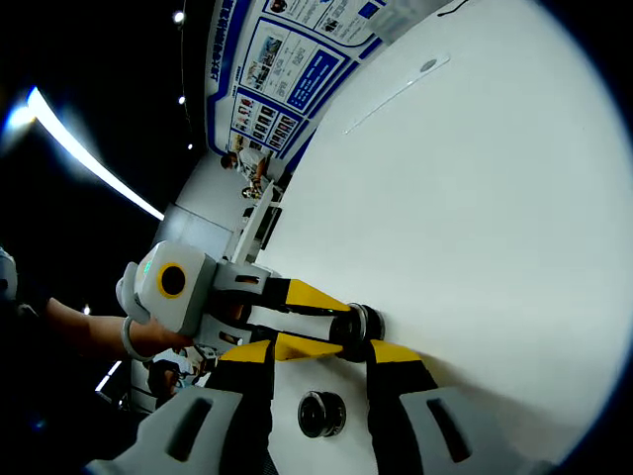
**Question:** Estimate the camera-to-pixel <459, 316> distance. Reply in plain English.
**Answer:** It's about 3.5 inches away.

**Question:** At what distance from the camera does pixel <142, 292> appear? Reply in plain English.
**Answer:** That's 4.4 inches.

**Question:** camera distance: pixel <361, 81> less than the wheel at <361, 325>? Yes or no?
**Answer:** no

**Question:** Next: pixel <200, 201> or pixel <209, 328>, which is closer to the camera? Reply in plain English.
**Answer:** Pixel <209, 328> sits closer.

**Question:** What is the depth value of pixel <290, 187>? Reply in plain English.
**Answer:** It's about 30.8 inches away.

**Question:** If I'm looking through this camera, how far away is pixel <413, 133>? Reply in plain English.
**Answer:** Pixel <413, 133> sits about 7.7 inches away.

